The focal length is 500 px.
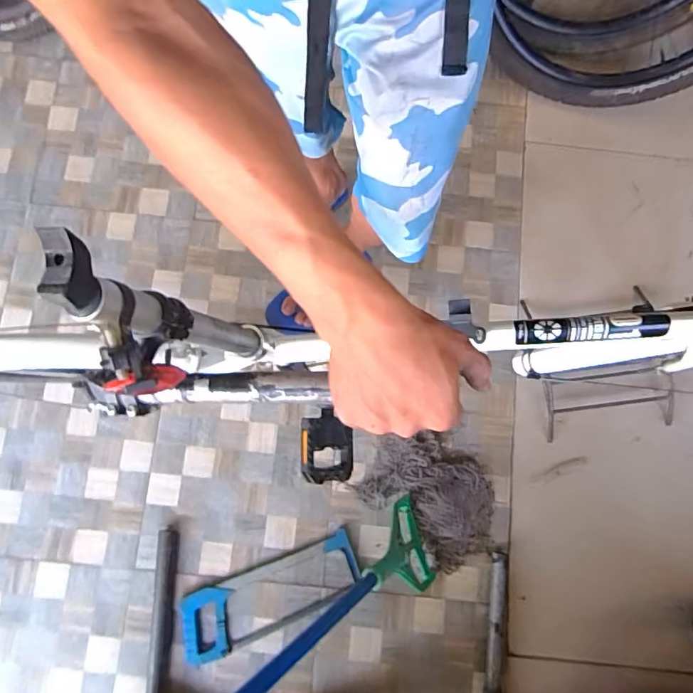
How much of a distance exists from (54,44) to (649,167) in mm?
1526

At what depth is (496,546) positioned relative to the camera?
3.469ft

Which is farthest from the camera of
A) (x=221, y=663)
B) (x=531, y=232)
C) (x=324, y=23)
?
(x=531, y=232)

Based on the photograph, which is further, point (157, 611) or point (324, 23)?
point (157, 611)

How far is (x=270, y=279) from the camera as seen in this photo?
3.797 feet

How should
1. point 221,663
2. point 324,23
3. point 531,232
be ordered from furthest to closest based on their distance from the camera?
point 531,232 > point 221,663 > point 324,23

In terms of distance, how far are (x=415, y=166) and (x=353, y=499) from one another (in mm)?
777

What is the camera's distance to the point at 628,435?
3.685 ft

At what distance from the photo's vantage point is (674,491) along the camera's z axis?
109.6 centimetres

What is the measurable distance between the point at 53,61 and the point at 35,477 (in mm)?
1015

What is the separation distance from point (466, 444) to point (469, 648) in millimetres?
411

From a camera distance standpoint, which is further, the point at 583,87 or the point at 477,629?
the point at 583,87

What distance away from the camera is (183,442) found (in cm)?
109.7

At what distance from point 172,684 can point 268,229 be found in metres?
1.04

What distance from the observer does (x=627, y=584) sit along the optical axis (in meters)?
1.06

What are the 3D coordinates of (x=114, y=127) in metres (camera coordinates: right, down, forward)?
(-0.568, -0.537, 1.215)

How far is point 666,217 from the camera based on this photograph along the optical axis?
122.0 centimetres

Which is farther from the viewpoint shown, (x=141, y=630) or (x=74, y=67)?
(x=74, y=67)

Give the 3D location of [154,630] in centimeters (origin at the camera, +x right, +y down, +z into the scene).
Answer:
(-38.7, 57.2, 99.9)

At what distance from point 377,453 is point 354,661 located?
421 millimetres

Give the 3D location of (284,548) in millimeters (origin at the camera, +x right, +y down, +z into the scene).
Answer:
(-131, 428, 1050)

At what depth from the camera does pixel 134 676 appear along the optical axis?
1.00 metres

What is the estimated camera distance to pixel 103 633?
1.01m
